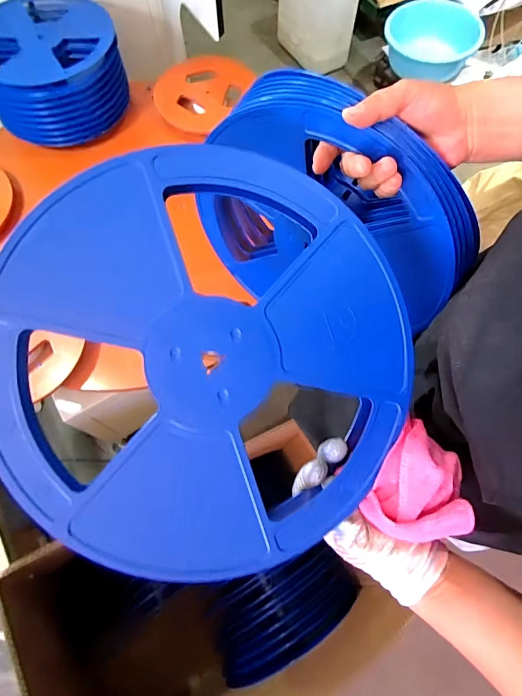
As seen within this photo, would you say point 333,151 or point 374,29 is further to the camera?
point 374,29

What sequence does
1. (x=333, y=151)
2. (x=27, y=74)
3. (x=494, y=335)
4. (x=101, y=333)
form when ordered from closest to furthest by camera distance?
(x=494, y=335) → (x=101, y=333) → (x=333, y=151) → (x=27, y=74)

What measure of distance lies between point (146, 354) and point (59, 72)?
879mm

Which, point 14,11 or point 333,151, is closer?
point 333,151

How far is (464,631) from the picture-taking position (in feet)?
1.009

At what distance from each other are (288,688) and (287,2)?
2.049 m

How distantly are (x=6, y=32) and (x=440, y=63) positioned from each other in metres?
1.348

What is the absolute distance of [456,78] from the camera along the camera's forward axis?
1.481 metres

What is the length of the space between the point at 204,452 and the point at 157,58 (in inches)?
50.10

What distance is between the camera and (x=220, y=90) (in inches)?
39.86

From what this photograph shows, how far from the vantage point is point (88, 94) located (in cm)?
90.5

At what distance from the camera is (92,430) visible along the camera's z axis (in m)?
0.938

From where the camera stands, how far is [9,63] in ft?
2.877

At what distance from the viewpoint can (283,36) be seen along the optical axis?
1.698 meters

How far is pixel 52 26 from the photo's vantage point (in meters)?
0.894

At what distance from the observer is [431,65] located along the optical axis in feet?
4.689

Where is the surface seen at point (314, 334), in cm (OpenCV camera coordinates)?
(4.4, -1.1, 32.7)

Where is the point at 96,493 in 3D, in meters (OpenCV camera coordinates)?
(-0.120, 0.107, 0.297)

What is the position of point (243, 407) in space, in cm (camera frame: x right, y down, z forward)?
(-1.3, 4.7, 31.6)

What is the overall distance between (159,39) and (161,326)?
1207 millimetres

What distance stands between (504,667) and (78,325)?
1.289 ft

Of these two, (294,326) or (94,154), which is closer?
(294,326)

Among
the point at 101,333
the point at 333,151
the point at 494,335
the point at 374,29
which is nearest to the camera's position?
the point at 494,335
